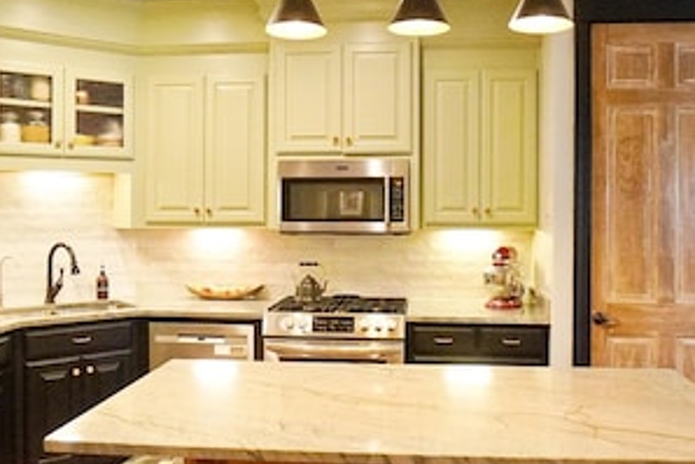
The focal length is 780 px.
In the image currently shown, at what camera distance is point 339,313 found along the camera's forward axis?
4064 millimetres

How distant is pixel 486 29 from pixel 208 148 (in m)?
1.72

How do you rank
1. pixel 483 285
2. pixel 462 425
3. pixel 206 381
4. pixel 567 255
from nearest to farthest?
pixel 462 425 < pixel 206 381 < pixel 567 255 < pixel 483 285

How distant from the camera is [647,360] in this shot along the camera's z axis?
3.84 m

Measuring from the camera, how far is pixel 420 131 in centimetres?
442

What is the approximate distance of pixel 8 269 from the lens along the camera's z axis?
4564 mm

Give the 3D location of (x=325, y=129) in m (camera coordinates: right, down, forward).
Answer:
(-0.12, -0.57, 4.45)

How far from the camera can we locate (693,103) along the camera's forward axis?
12.6ft

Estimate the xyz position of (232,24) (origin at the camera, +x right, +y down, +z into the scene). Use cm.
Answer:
(-66, -119, 462)

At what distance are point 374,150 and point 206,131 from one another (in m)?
1.01

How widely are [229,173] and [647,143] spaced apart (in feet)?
7.57

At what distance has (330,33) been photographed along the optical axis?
174 inches

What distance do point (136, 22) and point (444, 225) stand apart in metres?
2.15

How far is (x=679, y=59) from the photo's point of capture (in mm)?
3868

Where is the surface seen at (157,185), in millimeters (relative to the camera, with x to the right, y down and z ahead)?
(-1113, -266, 4671)

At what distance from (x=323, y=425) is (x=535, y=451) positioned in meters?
0.52

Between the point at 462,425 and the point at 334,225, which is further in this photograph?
the point at 334,225

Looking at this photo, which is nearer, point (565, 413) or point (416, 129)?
point (565, 413)

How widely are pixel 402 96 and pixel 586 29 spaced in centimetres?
104

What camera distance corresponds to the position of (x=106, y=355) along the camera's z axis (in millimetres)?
4197

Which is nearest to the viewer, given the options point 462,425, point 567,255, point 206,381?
point 462,425

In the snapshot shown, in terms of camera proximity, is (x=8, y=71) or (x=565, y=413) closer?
(x=565, y=413)

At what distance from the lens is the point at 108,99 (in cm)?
463
